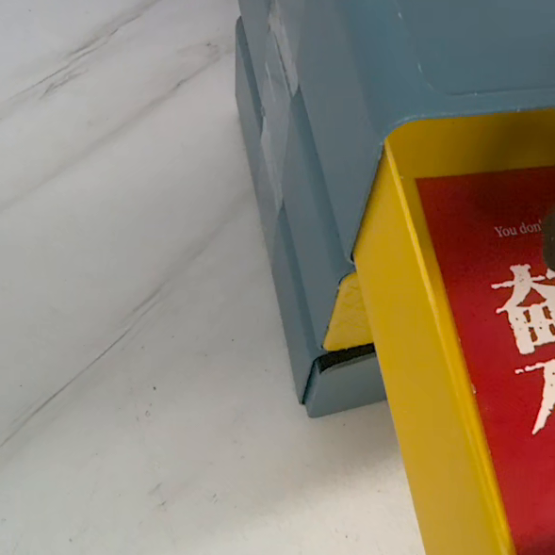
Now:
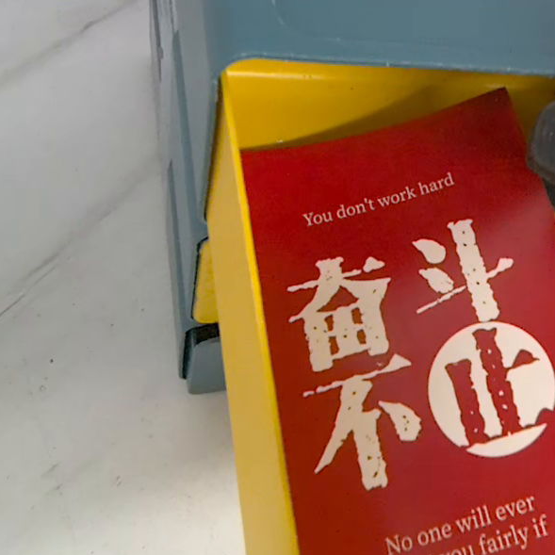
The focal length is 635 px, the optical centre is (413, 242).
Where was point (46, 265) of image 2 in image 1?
[147, 301]
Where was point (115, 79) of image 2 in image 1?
[202, 130]
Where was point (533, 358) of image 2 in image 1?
moved
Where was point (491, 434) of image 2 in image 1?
moved
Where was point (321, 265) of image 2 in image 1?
moved
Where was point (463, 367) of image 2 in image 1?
moved
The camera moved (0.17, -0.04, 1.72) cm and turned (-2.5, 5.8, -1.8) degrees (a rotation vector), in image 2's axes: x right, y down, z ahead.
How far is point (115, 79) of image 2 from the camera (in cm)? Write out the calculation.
Same point in image 1: (202, 130)
Lens distortion: small, but non-square pixels can throw off triangulation
Estimated depth ≈ 37.0 cm
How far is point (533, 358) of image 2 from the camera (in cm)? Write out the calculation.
Same point in image 1: it moved, so can't triangulate
Estimated depth ≈ 14.9 cm
